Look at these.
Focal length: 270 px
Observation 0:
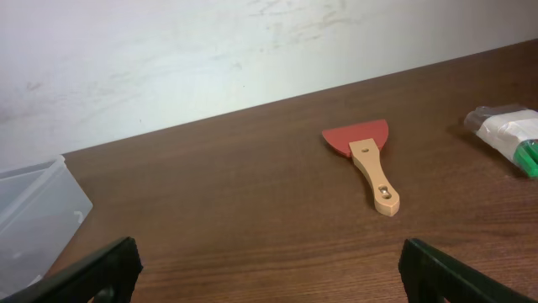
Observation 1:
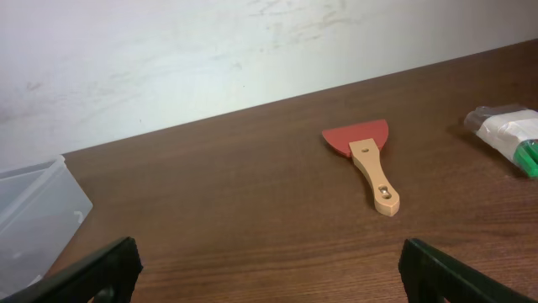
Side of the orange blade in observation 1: right.
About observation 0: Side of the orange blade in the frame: right.
